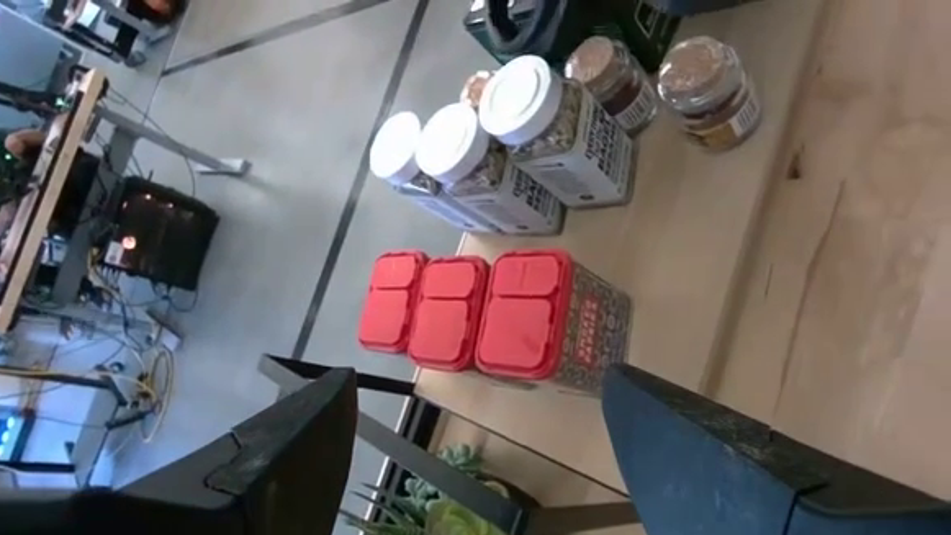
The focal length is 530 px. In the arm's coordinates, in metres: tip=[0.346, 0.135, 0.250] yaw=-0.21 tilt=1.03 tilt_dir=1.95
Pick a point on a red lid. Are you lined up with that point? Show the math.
Red lid: at (531, 283)
Spot straight below the gripper: (777, 487)
Offset right in the image: about -0.058 m
Offset up in the image: about 0.090 m
Image right, in the arm's axes = (cos(yaw), sin(yaw)) = (cos(-0.21), sin(-0.21)) = (0.978, -0.208)
Image up, in the arm's axes = (-sin(yaw), cos(yaw)) = (0.208, 0.978)
Move = offset right * image right + offset up * image up = -0.058 * (0.978, -0.208) + 0.090 * (0.208, 0.978) = (-0.038, 0.100) m
Goal = tip + move = (0.346, 0.135) + (-0.038, 0.100) = (0.308, 0.235) m
Distance to move = sqrt((-0.038)^2 + 0.100^2) = 0.107 m
Lined up (within 0.02 m)? 0.107 >= 0.02, so no
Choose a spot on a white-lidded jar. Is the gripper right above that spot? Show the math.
White-lidded jar: at (570, 146)
Spot straight below the gripper: (777, 487)
Offset right in the image: about -0.030 m
Offset up in the image: about 0.165 m
Image right, in the arm's axes = (cos(yaw), sin(yaw)) = (cos(-0.21), sin(-0.21)) = (0.978, -0.208)
Image up, in the arm's axes = (-sin(yaw), cos(yaw)) = (0.208, 0.978)
Move = offset right * image right + offset up * image up = -0.030 * (0.978, -0.208) + 0.165 * (0.208, 0.978) = (0.005, 0.168) m
Goal = tip + move = (0.346, 0.135) + (0.005, 0.168) = (0.351, 0.303) m
Distance to move = sqrt(0.005^2 + 0.168^2) = 0.168 m
Lined up (within 0.02 m)? 0.168 >= 0.02, so no
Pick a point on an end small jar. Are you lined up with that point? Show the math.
End small jar: at (706, 87)
Spot straight below the gripper: (777, 487)
Offset right in the image: about 0.036 m (measured in the arm's xy plane; from this camera angle, the point appears left of the landing spot)
Offset up in the image: about 0.175 m
Image right, in the arm's axes = (cos(yaw), sin(yaw)) = (cos(-0.21), sin(-0.21)) = (0.978, -0.208)
Image up, in the arm's axes = (-sin(yaw), cos(yaw)) = (0.208, 0.978)
Move = offset right * image right + offset up * image up = 0.036 * (0.978, -0.208) + 0.175 * (0.208, 0.978) = (0.072, 0.164) m
Goal = tip + move = (0.346, 0.135) + (0.072, 0.164) = (0.418, 0.299) m
Distance to move = sqrt(0.072^2 + 0.164^2) = 0.179 m
Lined up (within 0.02 m)? 0.179 >= 0.02, so no
